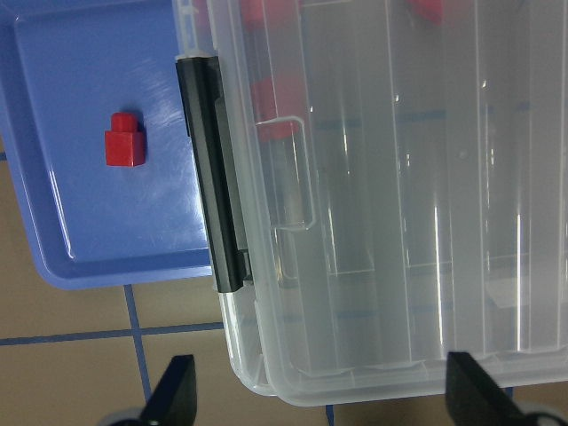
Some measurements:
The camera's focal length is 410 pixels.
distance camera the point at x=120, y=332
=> around 532 millimetres
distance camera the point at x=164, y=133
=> around 471 millimetres
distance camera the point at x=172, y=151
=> around 476 millimetres
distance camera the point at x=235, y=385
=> around 548 millimetres
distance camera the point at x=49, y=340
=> around 537 millimetres
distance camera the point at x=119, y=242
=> around 501 millimetres
